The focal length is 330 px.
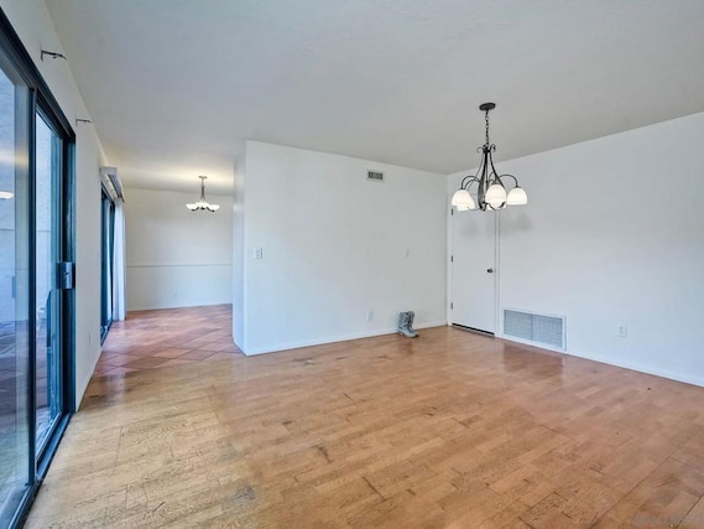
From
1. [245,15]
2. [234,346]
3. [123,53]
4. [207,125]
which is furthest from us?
[234,346]

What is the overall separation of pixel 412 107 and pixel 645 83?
1.81 meters

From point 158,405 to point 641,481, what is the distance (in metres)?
3.38

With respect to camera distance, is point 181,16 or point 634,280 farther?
point 634,280

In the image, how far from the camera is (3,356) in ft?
4.92

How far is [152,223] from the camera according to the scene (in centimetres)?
732

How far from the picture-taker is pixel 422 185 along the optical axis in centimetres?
557

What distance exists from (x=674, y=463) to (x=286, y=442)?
95.9 inches

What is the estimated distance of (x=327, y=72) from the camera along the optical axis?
2494 mm

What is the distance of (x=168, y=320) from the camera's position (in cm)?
622

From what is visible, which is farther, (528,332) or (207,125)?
(528,332)

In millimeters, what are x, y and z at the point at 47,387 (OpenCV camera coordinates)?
(-2164, 869, 2314)

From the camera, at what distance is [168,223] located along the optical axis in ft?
24.6

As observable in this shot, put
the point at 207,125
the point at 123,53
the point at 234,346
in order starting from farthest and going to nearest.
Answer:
the point at 234,346 > the point at 207,125 > the point at 123,53

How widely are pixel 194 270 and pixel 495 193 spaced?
23.2 feet

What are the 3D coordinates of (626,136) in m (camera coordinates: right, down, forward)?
(3.03, -1.41, 3.77)

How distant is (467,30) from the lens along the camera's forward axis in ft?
6.69

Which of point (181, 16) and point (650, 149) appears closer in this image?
point (181, 16)

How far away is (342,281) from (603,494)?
3452mm

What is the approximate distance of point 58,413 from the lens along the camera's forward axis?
8.09 feet

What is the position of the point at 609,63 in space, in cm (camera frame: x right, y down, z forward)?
(183, -143, 243)

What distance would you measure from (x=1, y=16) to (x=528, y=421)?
12.2ft

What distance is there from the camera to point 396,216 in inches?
209
